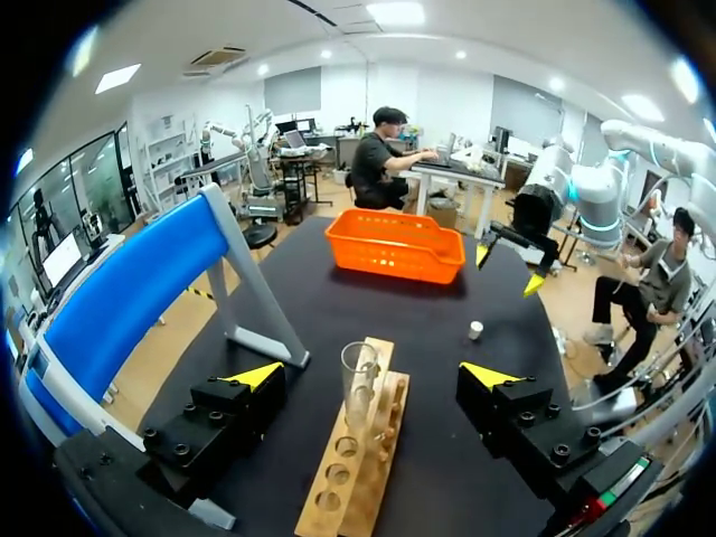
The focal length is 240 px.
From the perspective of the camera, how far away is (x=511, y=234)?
0.348 m

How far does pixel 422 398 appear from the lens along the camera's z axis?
0.302 meters

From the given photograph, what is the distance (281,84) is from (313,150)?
4.284 meters

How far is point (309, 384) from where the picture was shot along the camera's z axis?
317 millimetres

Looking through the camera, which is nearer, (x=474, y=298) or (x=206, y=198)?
(x=206, y=198)

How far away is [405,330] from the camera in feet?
1.320

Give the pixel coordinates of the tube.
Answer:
(359, 386)

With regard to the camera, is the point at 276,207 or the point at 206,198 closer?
the point at 206,198

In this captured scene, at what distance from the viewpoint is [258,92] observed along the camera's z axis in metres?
4.098

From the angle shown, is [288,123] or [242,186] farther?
[288,123]

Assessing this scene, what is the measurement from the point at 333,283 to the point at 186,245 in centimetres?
34.1

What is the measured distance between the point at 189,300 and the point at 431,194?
8.512ft

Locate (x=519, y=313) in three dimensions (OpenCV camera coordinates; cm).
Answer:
(31.9, 7.1, 43.1)

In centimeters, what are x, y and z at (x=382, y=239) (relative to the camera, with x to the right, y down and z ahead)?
(3.2, -10.4, 60.8)

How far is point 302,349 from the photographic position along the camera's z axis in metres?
0.335

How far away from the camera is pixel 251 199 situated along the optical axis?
93.26 inches

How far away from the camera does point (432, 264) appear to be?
465 millimetres

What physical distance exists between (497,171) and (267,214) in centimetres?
233.1
